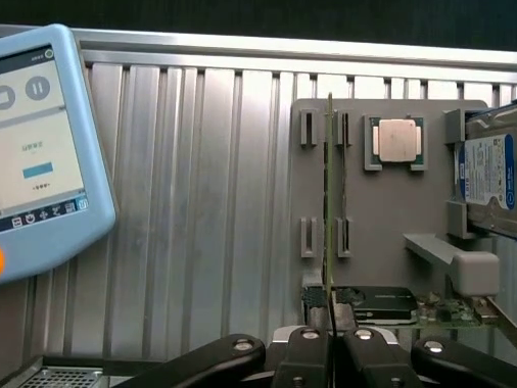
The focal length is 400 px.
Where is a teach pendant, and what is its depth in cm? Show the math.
Pixel: (28, 143)
Endpoints: (49, 26), (49, 269)
Size in pixels = 269 − 26 = 243 px
Real size ≈ 22.9 cm
Distance from the camera = focal length × real size ÷ size in pixels = 400 × 22.9 ÷ 243 = 37.7 cm
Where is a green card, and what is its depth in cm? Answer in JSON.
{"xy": [447, 312], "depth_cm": 34.6}
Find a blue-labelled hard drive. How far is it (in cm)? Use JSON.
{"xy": [505, 174], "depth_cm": 31.3}
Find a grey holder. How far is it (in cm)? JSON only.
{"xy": [381, 214], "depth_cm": 41.1}
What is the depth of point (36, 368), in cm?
38.3
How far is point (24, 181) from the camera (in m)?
0.376
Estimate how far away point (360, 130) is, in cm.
41.5
